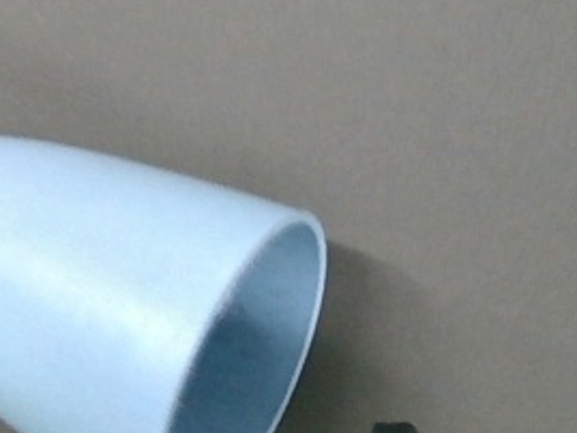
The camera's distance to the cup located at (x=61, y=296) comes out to 7 inches.
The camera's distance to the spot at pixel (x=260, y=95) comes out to 9 inches.
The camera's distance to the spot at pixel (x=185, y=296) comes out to 6 inches.
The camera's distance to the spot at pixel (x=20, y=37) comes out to 10 inches.
